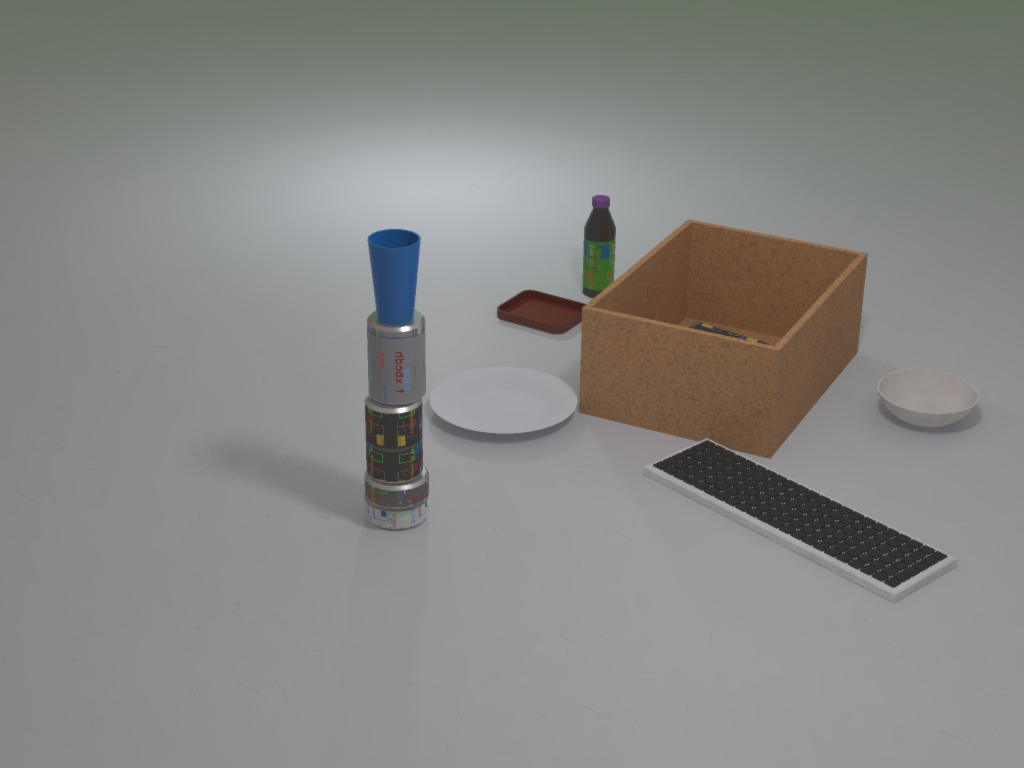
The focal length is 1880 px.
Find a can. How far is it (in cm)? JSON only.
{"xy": [393, 441], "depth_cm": 240.8}
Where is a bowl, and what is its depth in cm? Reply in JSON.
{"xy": [927, 396], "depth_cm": 282.0}
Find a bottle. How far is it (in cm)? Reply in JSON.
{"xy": [598, 248], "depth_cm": 311.8}
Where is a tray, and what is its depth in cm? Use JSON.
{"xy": [541, 312], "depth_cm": 309.7}
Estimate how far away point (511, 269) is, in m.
3.266
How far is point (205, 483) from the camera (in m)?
2.578
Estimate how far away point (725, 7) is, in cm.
483.4
